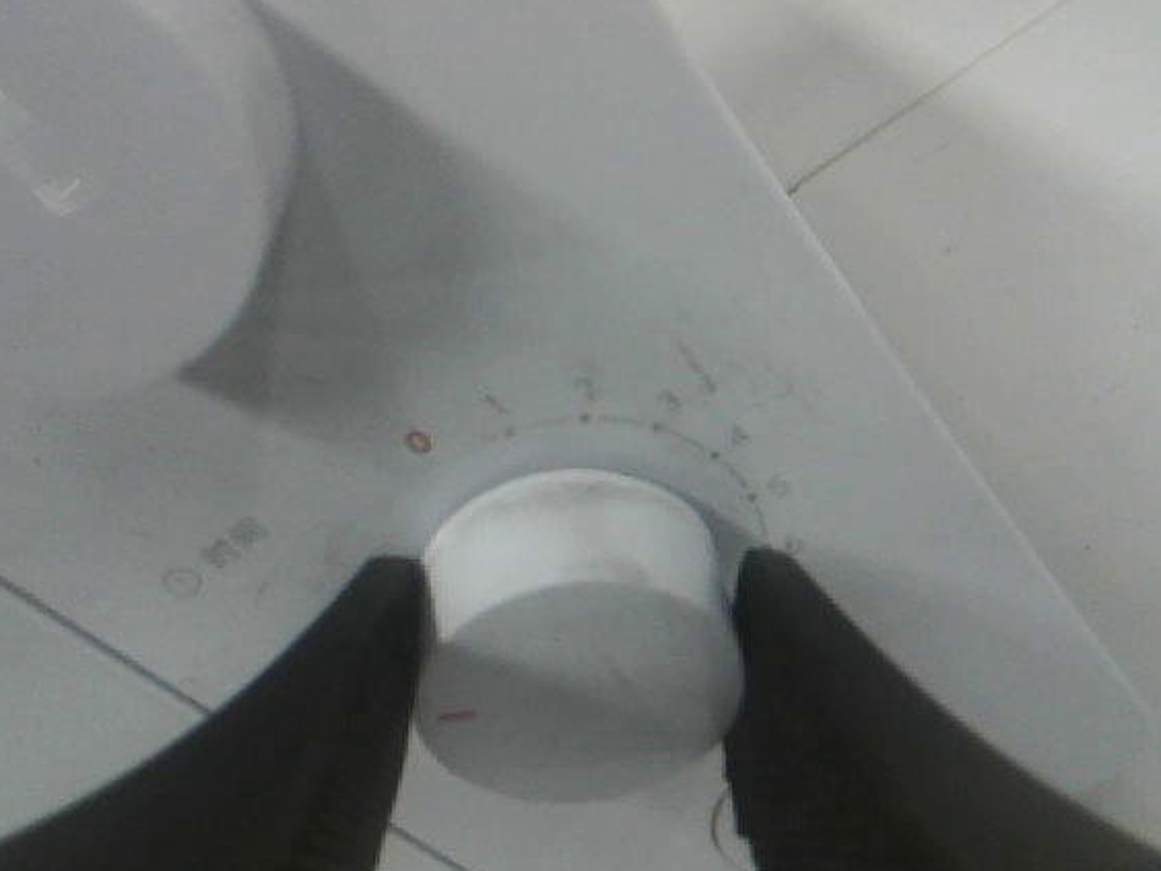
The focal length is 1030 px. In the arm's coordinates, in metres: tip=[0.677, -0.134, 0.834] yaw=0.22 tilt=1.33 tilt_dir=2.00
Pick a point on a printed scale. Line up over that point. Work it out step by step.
Printed scale: at (592, 403)
Going straight down, the gripper lands at: (573, 630)
Gap right in the picture ≈ 0.018 m
Gap up in the picture ≈ 0.010 m
Picture right, in the arm's axes = (cos(yaw), sin(yaw)) = (cos(0.22), sin(0.22)) = (0.976, 0.218)
Picture up, in the arm's axes = (-sin(yaw), cos(yaw)) = (-0.218, 0.976)
Move = gap right × picture right + gap up × picture up = 0.018 × (0.976, 0.218) + 0.010 × (-0.218, 0.976) = (0.015, 0.014) m
Goal = tip + move = (0.677, -0.134) + (0.015, 0.014) = (0.692, -0.120) m
Length of the move = √(0.015² + 0.014²) = 0.021 m
Lined up before the move (within 0.02 m)? 0.021 ≥ 0.02, so no
